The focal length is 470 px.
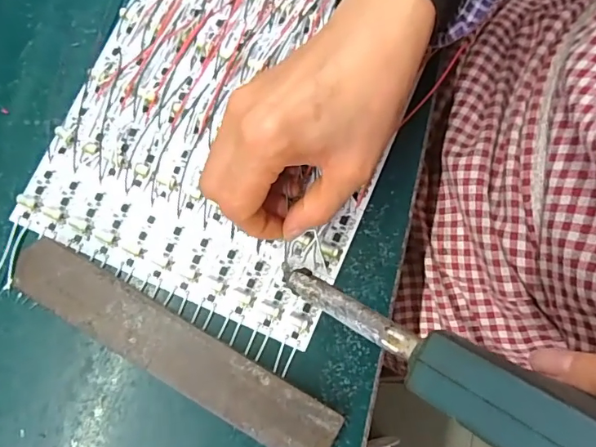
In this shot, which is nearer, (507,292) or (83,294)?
(83,294)

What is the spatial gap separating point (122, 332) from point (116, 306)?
1.4 cm

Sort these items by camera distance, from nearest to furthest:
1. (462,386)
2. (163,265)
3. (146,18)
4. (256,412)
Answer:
(462,386) → (256,412) → (163,265) → (146,18)

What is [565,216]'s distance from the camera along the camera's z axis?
0.28 m

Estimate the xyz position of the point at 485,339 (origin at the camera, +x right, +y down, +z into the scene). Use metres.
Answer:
(0.149, 0.093, 0.377)

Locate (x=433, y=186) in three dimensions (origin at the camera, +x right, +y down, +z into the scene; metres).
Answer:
(0.108, -0.028, 0.388)

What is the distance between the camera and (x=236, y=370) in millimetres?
247

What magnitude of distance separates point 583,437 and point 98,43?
33.5 cm

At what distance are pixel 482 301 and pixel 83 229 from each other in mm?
291

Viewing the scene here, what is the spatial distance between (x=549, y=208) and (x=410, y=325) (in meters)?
0.15

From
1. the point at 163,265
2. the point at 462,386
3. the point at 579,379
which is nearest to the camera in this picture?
the point at 462,386

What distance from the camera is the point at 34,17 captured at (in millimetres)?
320

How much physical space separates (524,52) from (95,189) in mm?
331

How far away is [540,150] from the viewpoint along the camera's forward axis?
34.7 cm

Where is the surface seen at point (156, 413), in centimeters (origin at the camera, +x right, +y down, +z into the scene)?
(-8.0, 10.7, 25.0)

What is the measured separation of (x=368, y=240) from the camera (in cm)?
28.8

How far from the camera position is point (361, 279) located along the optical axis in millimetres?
281

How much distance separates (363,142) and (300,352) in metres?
0.12

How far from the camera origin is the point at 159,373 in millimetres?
243

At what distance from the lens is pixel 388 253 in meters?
0.29

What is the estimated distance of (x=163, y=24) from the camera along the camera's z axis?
0.31 metres

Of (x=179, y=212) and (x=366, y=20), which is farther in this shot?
(x=179, y=212)

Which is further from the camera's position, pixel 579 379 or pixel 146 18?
pixel 146 18
